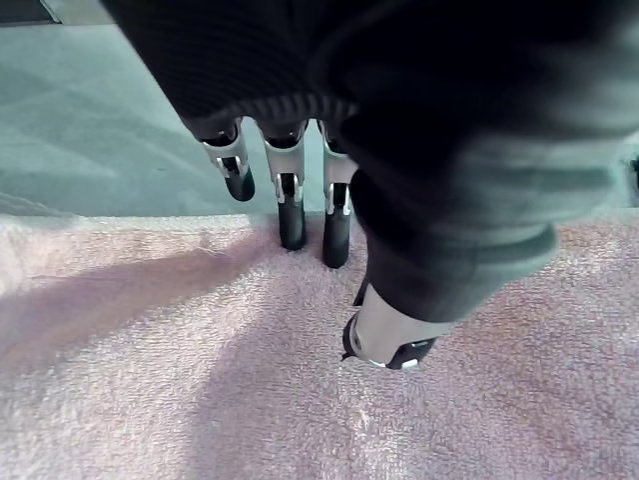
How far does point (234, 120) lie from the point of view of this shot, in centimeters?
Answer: About 8.5 centimeters from the camera.
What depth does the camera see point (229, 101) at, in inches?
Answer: 2.9 inches or so.
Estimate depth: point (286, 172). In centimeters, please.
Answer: Looks like 13.7 centimeters.
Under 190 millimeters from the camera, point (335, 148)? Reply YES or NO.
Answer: YES.
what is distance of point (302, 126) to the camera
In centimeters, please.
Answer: It's roughly 11.0 centimeters from the lens.
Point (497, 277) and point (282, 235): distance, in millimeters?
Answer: Somewhere around 116 millimeters.
